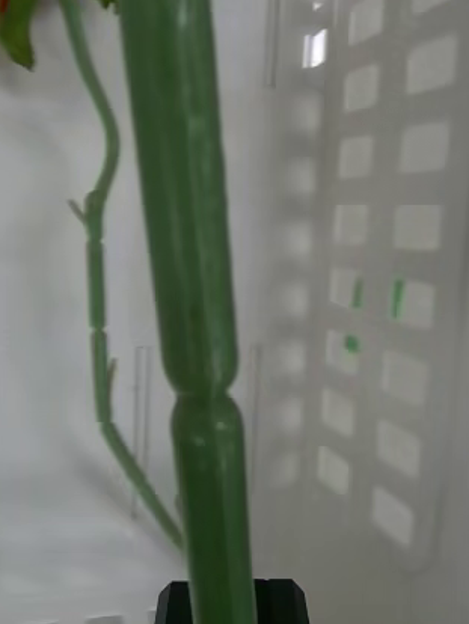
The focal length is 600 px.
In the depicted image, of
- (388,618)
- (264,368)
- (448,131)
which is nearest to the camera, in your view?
(448,131)

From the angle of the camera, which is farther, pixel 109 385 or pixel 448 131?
pixel 109 385

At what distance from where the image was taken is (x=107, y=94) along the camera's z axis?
0.22m

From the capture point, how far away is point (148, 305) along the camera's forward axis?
23.4cm

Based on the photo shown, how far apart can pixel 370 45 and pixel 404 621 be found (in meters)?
0.20

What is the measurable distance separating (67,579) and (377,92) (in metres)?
0.23

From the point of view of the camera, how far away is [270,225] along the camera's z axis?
0.24 meters

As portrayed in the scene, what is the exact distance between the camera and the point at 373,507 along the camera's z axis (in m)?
0.22

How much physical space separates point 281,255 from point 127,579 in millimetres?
152

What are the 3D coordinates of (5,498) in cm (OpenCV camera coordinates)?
(-9.0, 7.3, 23.1)

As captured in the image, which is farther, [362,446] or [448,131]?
[362,446]

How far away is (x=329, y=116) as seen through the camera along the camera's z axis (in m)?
0.24

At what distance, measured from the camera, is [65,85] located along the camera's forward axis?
21.3 cm

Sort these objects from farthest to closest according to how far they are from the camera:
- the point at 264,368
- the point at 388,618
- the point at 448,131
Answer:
the point at 264,368, the point at 388,618, the point at 448,131

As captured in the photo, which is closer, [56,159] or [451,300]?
[451,300]

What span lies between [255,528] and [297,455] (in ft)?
0.12

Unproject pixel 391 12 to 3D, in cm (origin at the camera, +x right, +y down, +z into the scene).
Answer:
(5.4, -10.4, 20.4)

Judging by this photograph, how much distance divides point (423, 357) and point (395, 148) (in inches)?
2.84

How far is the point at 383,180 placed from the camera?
21.0 centimetres

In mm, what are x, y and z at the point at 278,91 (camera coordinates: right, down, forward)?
(17, -88, 236)

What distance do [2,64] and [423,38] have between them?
143mm

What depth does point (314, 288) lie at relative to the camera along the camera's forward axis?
0.828 ft

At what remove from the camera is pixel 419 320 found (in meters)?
0.19
